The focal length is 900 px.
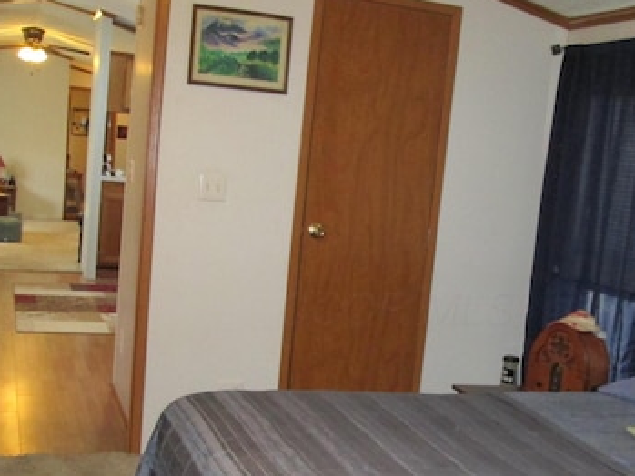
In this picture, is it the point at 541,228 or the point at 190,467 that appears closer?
the point at 190,467

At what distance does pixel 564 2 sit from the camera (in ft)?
13.4

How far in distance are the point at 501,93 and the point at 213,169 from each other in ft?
4.66

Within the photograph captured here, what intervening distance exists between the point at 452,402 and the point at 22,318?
14.6 feet

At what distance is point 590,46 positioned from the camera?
4035 mm

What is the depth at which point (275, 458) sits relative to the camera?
7.28ft

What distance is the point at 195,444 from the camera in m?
2.40

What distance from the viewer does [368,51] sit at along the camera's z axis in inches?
162

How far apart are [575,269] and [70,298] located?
4.69 m

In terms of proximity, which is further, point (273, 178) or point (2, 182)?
point (2, 182)

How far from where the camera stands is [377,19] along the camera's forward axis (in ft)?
13.5

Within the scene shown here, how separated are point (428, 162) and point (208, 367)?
1.39m

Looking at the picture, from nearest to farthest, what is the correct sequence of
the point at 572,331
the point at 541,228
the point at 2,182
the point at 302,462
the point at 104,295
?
the point at 302,462
the point at 572,331
the point at 541,228
the point at 104,295
the point at 2,182

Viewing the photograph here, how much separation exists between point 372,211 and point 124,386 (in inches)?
59.7

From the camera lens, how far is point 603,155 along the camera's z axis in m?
3.89

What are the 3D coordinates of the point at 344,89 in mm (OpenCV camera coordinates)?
(127, -663, 4113)

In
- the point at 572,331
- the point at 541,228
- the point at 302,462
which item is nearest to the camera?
the point at 302,462

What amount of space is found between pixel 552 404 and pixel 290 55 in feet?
6.37

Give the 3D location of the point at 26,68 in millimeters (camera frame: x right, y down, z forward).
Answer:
(-4037, -2350, 13211)

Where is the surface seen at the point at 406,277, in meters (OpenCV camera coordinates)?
(0.43, 0.19, 4.28)

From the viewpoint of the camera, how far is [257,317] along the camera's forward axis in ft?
13.5

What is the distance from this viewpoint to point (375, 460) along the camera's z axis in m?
2.25
